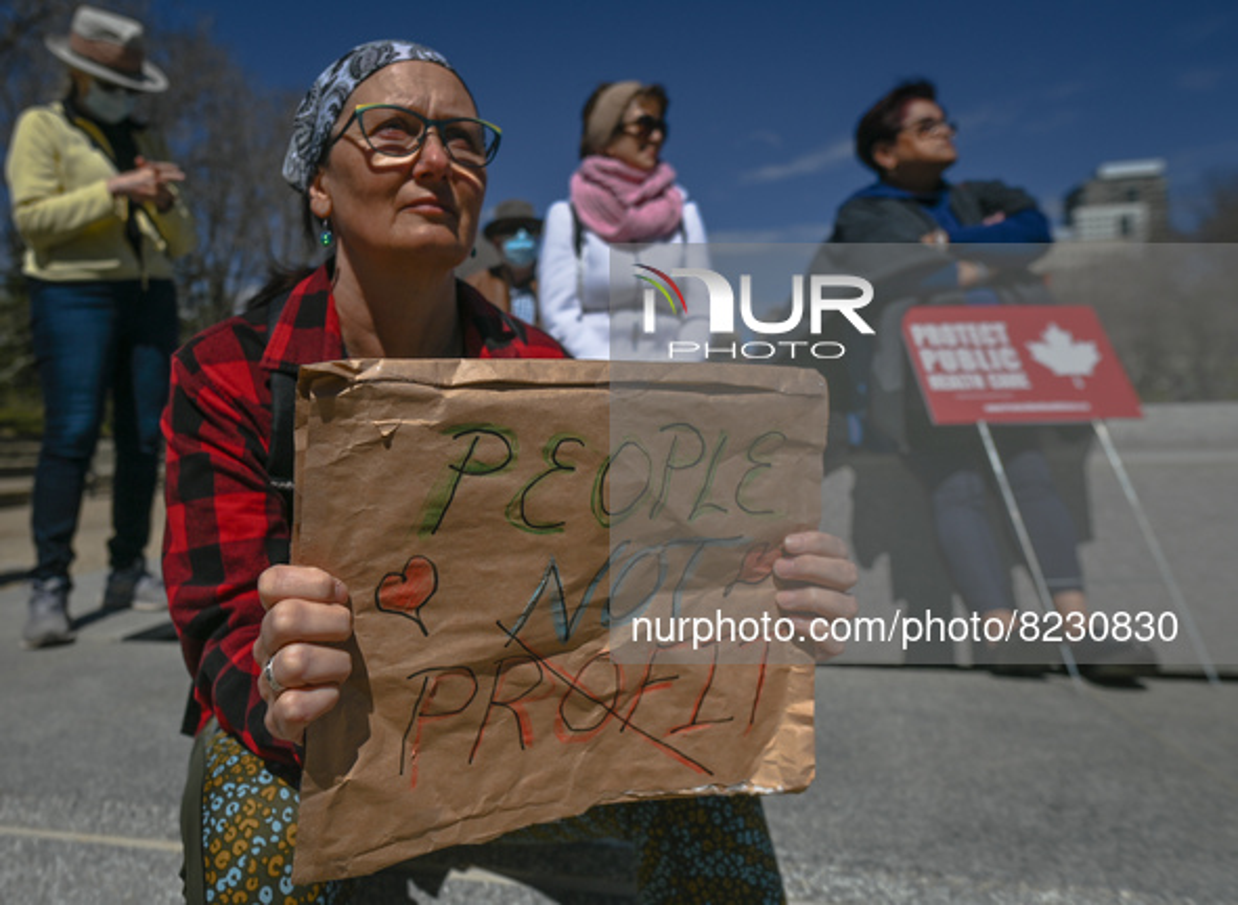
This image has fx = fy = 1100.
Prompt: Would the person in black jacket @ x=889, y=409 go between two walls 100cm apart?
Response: Yes

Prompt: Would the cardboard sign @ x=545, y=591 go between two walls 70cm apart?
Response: Yes

